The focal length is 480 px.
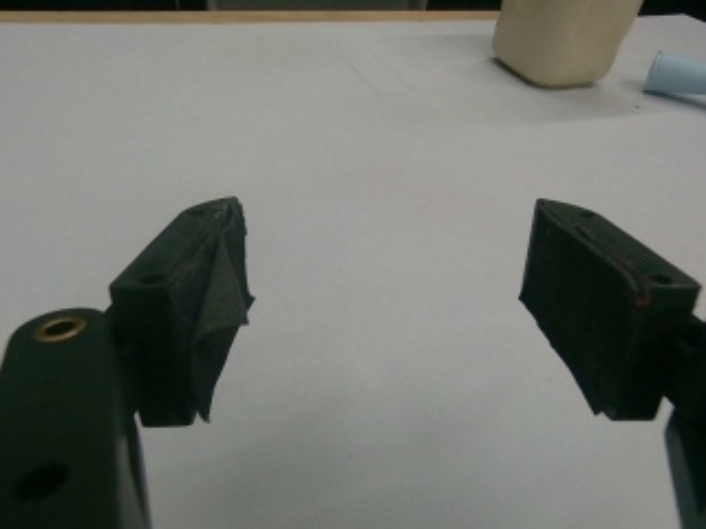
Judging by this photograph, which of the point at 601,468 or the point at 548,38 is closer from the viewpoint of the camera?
the point at 601,468

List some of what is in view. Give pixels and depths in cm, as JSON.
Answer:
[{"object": "cup", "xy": [559, 45], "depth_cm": 34.7}]

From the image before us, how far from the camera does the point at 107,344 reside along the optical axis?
0.229 ft

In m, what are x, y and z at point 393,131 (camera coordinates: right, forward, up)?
(0.025, 0.297, 0.083)

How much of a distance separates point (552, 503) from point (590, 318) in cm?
8.1

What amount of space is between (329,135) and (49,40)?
0.23 m

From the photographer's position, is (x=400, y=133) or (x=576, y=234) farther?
(x=400, y=133)

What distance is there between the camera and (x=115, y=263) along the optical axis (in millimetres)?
190

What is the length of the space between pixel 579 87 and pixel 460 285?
28.1cm

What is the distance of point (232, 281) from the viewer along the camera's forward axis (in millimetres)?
99

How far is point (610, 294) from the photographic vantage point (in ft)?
0.27

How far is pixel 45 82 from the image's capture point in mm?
294

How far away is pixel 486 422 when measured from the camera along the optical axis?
156 millimetres

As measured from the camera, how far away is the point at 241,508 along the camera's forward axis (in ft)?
0.42

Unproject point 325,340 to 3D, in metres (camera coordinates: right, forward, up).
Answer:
(-0.010, 0.174, -0.028)

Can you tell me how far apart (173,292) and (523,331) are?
0.15 metres

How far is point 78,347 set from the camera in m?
0.07
